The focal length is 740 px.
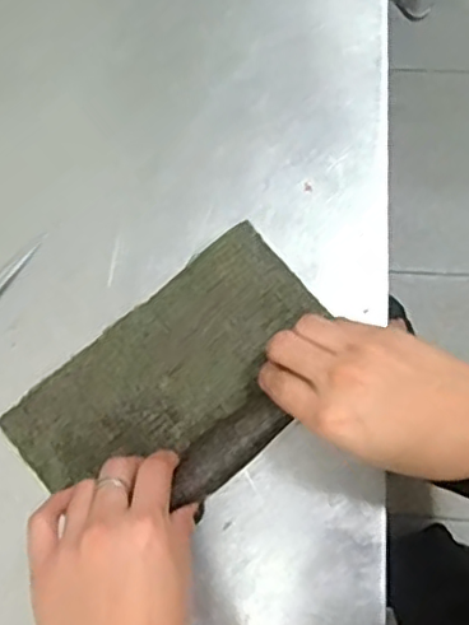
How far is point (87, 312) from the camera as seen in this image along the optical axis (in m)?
0.470

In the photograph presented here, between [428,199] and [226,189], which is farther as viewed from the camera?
[428,199]

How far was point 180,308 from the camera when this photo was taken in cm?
46.4

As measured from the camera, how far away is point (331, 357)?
388 millimetres

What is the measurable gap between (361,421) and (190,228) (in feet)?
0.587

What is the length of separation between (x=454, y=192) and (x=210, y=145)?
896 millimetres

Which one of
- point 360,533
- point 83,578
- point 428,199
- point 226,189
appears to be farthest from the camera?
point 428,199

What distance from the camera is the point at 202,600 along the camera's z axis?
43.9 cm

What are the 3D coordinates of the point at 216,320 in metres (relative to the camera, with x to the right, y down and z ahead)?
(-0.011, 0.004, 0.462)

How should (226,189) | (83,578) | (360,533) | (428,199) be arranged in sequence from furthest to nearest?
(428,199)
(226,189)
(360,533)
(83,578)

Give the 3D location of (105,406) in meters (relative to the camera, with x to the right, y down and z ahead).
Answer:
(-0.077, 0.056, 0.453)

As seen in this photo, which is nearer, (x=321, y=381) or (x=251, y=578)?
(x=321, y=381)

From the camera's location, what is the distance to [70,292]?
1.561 feet

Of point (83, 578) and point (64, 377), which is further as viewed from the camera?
point (64, 377)

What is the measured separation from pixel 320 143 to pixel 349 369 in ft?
0.593

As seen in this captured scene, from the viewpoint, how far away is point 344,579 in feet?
1.429

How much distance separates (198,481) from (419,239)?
951 millimetres

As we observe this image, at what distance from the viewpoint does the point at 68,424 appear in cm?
45.0

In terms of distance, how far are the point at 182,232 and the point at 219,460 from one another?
14.9 cm

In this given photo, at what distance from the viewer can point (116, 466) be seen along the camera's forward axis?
15.81 inches

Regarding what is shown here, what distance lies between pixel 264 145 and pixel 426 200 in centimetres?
87.0

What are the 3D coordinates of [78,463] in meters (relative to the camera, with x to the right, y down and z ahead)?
(-0.092, 0.088, 0.449)

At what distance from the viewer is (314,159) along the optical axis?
48.5 cm
